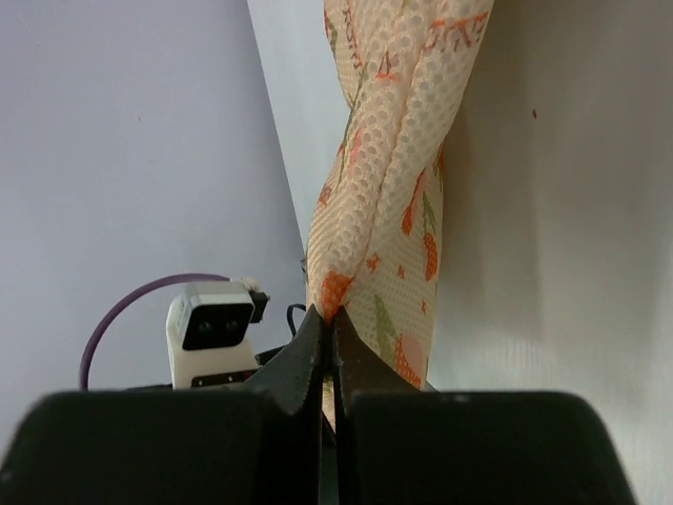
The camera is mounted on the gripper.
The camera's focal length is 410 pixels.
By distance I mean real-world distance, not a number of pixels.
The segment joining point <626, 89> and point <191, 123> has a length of 0.653 m.
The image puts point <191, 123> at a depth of 0.671 m.
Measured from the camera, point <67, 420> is 0.033 m away.
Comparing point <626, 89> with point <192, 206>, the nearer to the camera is point <626, 89>.
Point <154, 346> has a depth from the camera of 0.724 m.
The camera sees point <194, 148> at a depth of 0.680 m.
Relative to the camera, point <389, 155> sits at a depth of 0.129 m.
